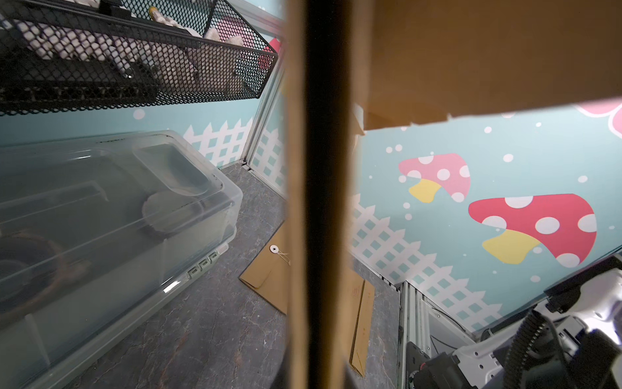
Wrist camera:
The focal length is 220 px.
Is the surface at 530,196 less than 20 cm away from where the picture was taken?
Nope.

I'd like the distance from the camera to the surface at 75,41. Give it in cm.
Close to 18.1 cm.

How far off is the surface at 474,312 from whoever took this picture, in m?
0.734 m, roughly.

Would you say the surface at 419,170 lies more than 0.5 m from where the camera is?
Yep.

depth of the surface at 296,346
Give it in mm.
I'd say 70 mm.

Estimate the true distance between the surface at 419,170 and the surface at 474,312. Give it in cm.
49.4 cm

